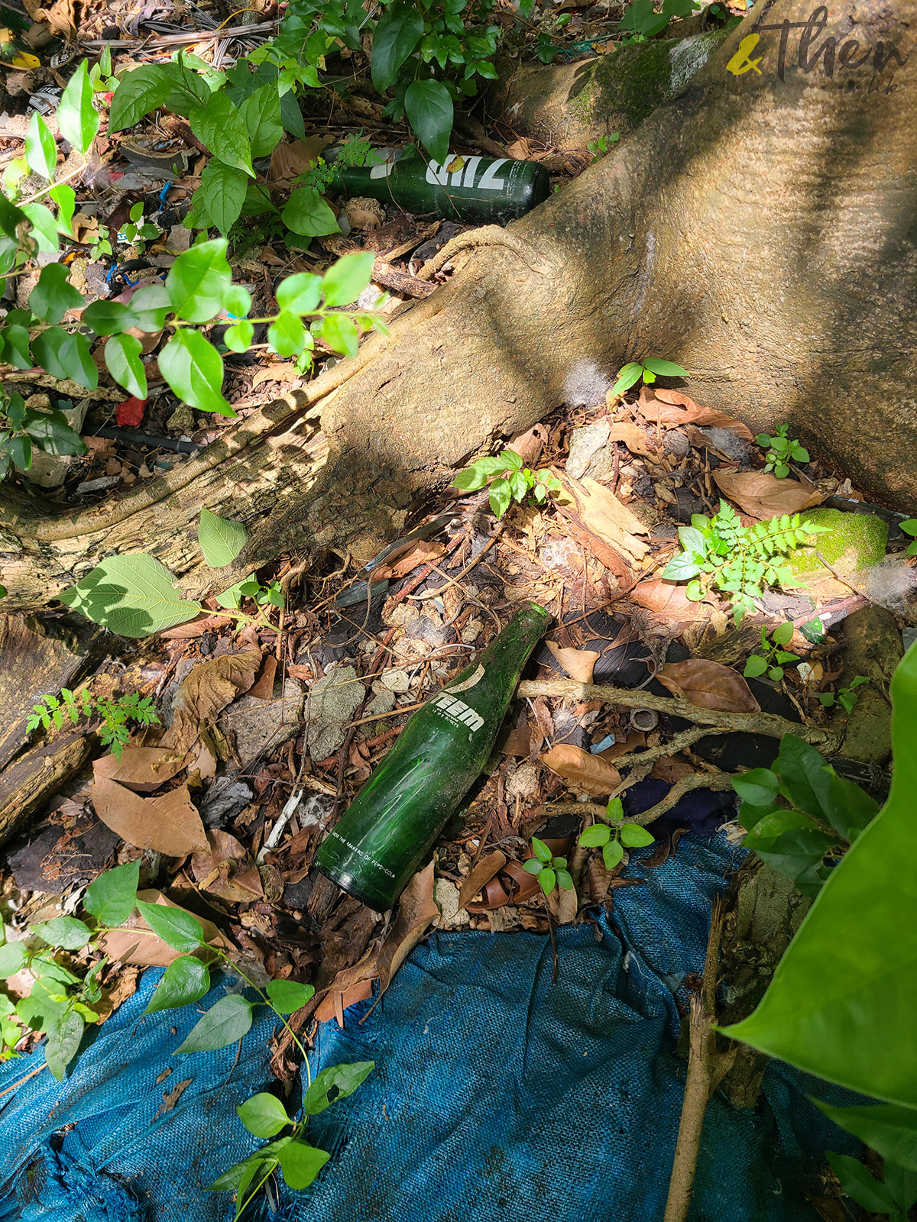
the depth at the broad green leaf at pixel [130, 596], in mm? About 652 millimeters
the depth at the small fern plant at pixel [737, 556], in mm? About 630 millimeters
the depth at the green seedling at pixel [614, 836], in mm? About 555 millimeters
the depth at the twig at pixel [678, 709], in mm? About 577 millimeters
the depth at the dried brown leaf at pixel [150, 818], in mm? About 614 millimeters
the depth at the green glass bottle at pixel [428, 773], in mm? About 578 millimeters
